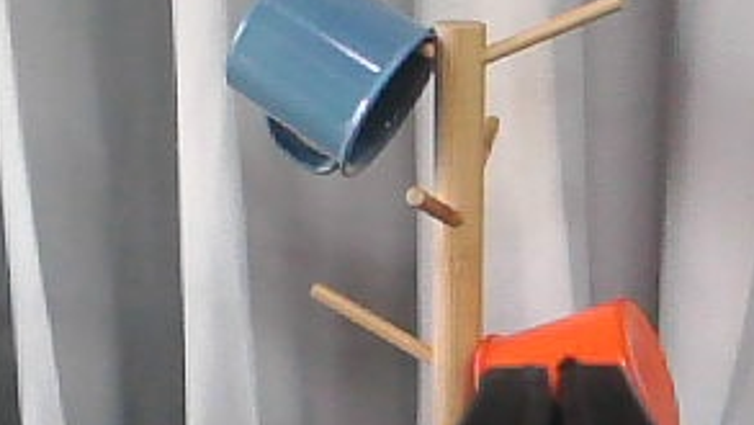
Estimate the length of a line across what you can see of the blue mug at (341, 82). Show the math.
Actual size: about 8.1 cm
Edges: (244, 23), (402, 119)
Apparent size = sqrt((402 - 244)^2 + (119 - 23)^2) = 185 px
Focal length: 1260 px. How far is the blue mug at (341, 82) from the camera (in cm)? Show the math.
Distance from the camera = focal length * actual size / apparent size = 1260 * 8.1 / 185 = 55.2 cm
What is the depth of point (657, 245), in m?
0.688
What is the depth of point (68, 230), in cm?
73.5
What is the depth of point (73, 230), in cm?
73.7
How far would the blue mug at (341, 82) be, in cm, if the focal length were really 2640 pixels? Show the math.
Distance from the camera = focal length * actual size / apparent size = 2640 * 8.1 / 185 = 115.6 cm
